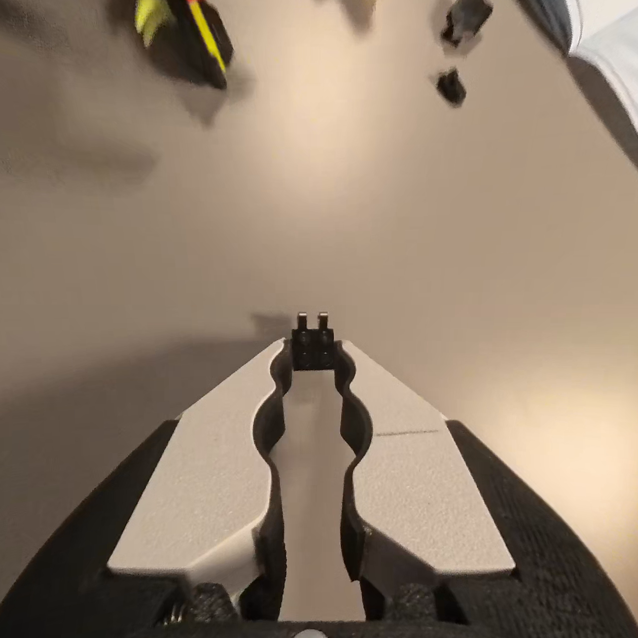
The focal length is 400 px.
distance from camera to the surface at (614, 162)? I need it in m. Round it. It's roughly 0.21m from the lens.
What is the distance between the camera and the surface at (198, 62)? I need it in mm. Estimated at 177mm.
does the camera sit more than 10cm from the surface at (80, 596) No
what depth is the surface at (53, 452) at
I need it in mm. Depth: 137mm.
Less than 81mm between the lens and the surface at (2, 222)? No
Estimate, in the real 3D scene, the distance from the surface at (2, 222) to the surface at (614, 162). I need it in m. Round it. Around 0.27m, point to point.
